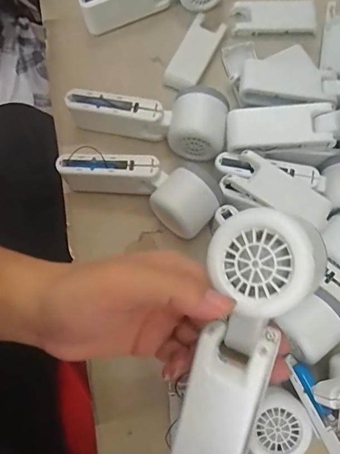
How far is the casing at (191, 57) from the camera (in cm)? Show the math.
Edge pixels: (204, 14), (165, 85)
True size ≈ 9.2 cm
Size in pixels = √((204 − 165)² + (85 − 14)²) = 81 px
Focal length ≈ 390 px
Depth = focal length × true size / size in pixels = 390 × 9.2 / 81 = 44.3 cm
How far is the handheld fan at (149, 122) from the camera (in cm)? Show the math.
Edge pixels: (68, 110), (229, 110)
True size ≈ 16.8 cm
Size in pixels = 229 − 68 = 161 px
Depth = focal length × true size / size in pixels = 390 × 16.8 / 161 = 40.7 cm
